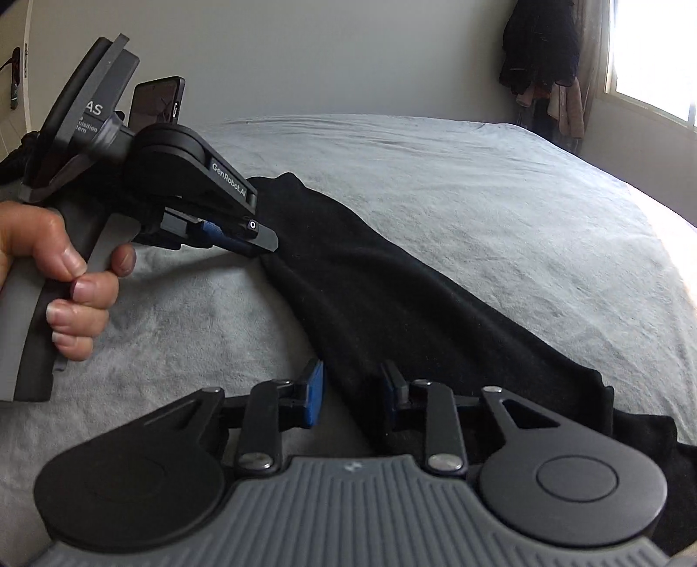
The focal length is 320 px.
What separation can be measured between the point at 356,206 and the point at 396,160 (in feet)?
0.756

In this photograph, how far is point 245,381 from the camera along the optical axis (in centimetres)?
15.1

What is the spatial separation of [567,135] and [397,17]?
1.357 metres

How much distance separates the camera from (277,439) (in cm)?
6.6

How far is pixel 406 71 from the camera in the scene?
5.006 ft

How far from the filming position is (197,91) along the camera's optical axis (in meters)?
1.197

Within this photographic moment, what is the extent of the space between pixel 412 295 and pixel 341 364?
2.53 inches

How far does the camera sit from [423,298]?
180 mm

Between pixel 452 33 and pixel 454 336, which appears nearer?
pixel 454 336

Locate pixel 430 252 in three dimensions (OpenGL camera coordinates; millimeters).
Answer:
(68, 31, -267)

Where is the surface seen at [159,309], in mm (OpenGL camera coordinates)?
(-127, -14, -189)

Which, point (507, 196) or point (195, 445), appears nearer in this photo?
point (195, 445)

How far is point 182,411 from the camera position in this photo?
7.6 centimetres

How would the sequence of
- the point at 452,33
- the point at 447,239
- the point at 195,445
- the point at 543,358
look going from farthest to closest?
the point at 452,33
the point at 447,239
the point at 543,358
the point at 195,445

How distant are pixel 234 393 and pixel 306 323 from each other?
56 millimetres

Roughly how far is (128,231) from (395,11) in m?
1.892

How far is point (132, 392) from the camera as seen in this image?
0.444ft

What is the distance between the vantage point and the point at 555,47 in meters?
1.305

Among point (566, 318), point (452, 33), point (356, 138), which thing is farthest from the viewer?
point (452, 33)

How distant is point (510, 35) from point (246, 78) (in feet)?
5.797

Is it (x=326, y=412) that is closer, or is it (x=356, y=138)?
(x=326, y=412)

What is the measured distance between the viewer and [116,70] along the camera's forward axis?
100 mm

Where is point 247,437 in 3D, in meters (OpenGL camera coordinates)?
(-0.023, -0.034, -0.066)
